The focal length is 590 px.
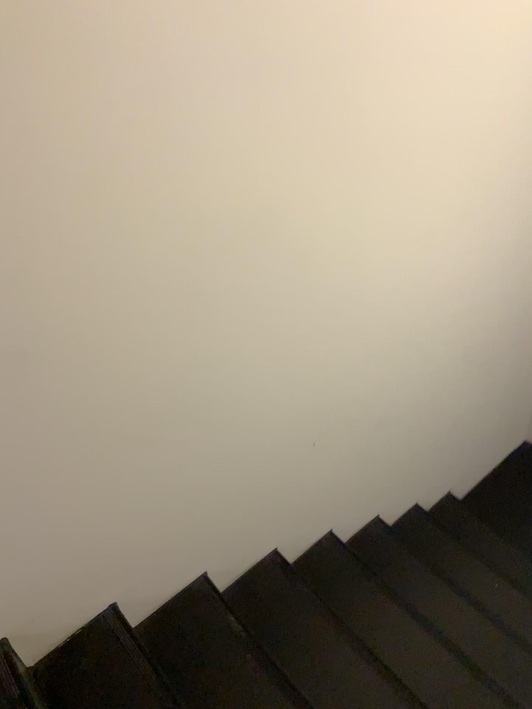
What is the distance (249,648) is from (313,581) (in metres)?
0.53

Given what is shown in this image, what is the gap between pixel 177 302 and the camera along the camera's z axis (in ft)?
4.39

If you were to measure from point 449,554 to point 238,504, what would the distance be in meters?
1.16

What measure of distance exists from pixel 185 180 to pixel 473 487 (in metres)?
2.61

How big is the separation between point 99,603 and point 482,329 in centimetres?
176

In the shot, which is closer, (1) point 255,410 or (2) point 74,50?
(2) point 74,50

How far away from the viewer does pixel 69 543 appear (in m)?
1.45

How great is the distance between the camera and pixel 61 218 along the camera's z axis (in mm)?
1076

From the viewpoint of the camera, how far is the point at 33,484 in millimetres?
1301

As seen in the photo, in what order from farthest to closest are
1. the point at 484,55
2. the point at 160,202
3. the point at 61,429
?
the point at 484,55 > the point at 61,429 > the point at 160,202

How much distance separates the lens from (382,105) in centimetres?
148

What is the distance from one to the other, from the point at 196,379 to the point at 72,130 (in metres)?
0.67

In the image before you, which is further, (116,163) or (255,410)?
(255,410)

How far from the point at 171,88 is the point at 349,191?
1.96 ft

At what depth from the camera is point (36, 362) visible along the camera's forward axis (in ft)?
3.85

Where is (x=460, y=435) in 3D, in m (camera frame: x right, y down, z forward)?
(0.91, 0.39, 2.79)

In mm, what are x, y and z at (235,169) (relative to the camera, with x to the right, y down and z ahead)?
(-68, -397, 1278)

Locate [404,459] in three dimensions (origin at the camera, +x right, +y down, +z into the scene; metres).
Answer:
(0.58, 0.46, 2.51)

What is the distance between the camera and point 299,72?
50.0 inches

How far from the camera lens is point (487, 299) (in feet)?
7.72

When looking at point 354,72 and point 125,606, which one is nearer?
point 354,72

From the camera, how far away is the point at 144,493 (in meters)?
1.55

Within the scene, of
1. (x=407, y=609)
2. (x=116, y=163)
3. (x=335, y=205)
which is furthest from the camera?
(x=407, y=609)
